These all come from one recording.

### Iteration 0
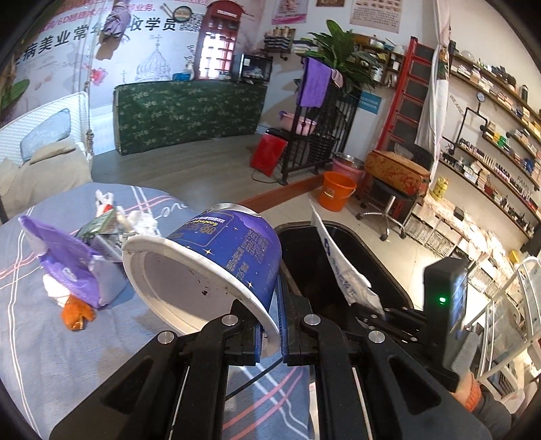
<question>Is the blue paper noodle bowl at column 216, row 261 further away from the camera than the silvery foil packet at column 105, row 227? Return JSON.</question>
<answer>{"estimate": false}</answer>

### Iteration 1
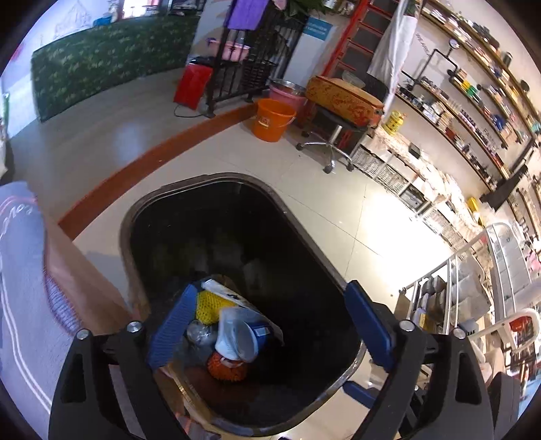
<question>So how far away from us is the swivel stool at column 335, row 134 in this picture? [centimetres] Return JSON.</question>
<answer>{"estimate_cm": 138.3}</answer>
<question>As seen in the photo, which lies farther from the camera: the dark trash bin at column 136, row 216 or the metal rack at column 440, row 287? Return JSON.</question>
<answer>{"estimate": "metal rack"}</answer>
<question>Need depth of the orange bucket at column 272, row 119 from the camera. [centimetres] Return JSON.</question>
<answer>{"estimate_cm": 124.3}</answer>
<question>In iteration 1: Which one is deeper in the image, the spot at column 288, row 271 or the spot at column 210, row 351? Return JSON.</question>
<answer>{"estimate": "spot at column 210, row 351"}</answer>
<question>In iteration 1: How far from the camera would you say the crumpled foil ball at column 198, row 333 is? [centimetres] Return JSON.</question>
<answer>{"estimate_cm": 36.2}</answer>
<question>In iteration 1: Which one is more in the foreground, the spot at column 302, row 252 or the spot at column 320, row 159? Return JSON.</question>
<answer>{"estimate": "spot at column 302, row 252"}</answer>
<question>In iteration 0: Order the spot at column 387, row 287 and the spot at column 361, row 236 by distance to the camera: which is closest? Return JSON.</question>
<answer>{"estimate": "spot at column 387, row 287"}</answer>
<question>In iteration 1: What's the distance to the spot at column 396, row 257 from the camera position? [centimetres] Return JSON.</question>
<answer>{"estimate_cm": 114.3}</answer>
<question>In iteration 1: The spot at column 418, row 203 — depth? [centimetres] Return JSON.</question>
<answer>{"estimate_cm": 149.8}</answer>
